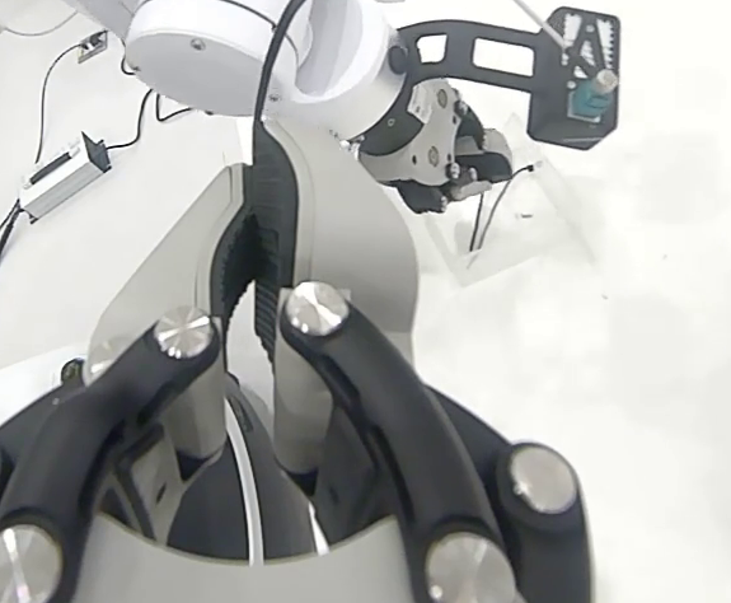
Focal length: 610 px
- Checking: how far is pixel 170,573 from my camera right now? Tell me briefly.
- Estimated at 6.6 cm.
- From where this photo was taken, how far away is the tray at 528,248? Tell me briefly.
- Depth: 47.1 cm.
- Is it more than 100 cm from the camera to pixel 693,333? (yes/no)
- No.
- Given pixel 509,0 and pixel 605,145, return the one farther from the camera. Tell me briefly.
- Pixel 509,0, I'd say.
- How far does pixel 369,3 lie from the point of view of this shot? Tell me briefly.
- Its depth is about 29.5 cm.
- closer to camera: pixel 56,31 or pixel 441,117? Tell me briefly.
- pixel 441,117
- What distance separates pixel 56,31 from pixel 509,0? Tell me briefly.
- I get 204.4 cm.
